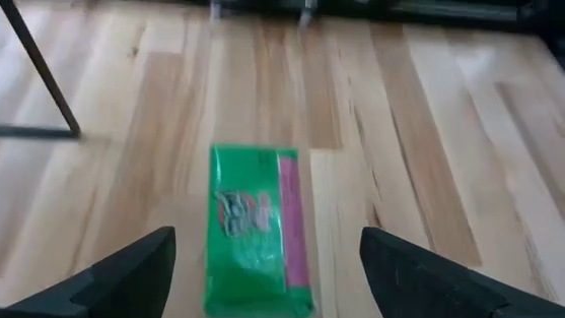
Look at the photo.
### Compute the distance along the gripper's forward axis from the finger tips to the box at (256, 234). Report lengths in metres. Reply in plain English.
I'd say 0.016 m.

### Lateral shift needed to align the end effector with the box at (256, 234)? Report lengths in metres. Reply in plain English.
My estimate is 0.005 m to the left.

